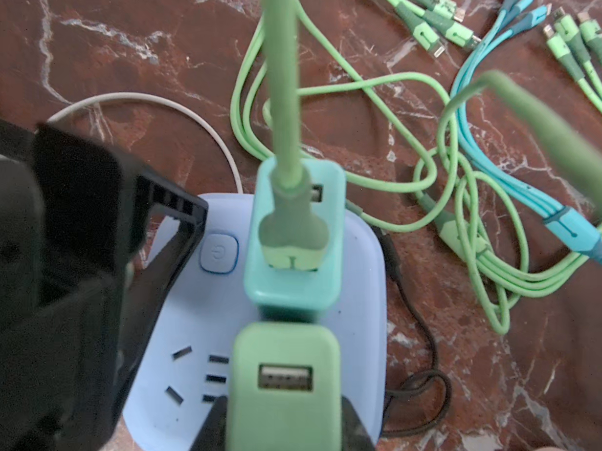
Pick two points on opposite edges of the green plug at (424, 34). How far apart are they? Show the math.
Actual size ≈ 3.8 cm
Opposite edges: (398, 4), (441, 53)
Apparent size = sqrt((441 - 398)^2 + (53 - 4)^2) = 65 px
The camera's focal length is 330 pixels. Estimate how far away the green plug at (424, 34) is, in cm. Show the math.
Depth = focal length * actual size / apparent size = 330 * 3.8 / 65 = 19.3 cm
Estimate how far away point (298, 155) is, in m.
0.058
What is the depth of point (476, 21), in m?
0.218
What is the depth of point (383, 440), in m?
0.163
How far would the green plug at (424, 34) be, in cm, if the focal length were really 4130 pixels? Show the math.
Depth = focal length * actual size / apparent size = 4130 * 3.8 / 65 = 241.4 cm
